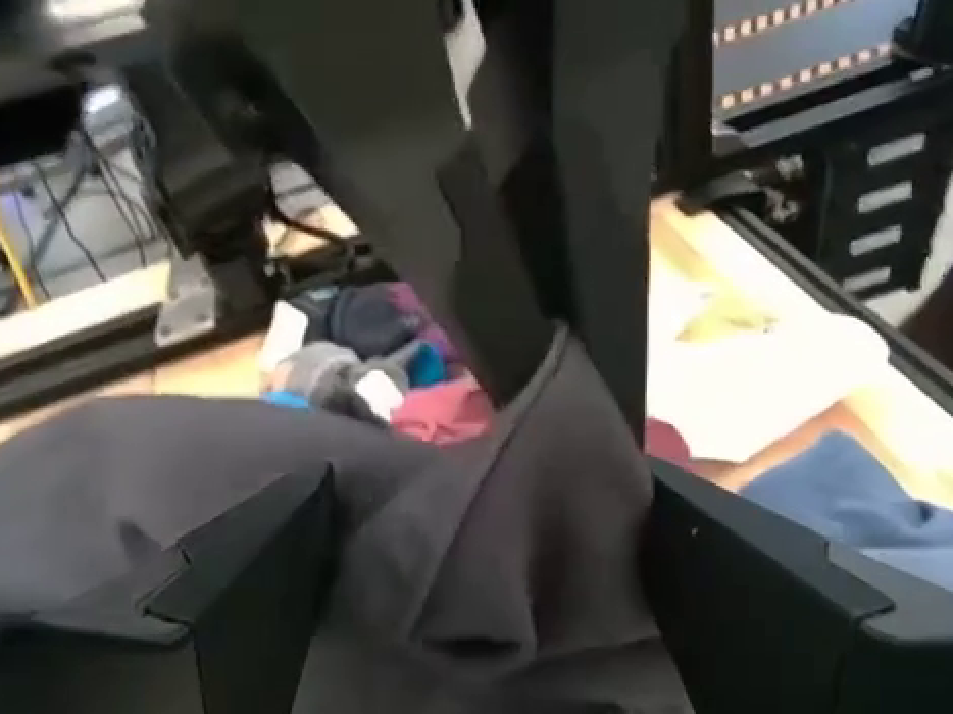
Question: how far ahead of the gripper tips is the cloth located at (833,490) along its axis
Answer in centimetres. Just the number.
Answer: 17.1

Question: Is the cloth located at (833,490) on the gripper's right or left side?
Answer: right

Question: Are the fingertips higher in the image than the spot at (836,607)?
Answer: Yep

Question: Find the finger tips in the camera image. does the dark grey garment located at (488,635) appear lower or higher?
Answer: Lower

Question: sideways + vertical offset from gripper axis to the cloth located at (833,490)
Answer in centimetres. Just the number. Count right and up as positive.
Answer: (17.7, -9.9)

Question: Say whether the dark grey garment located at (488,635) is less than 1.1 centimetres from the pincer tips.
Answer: Nope

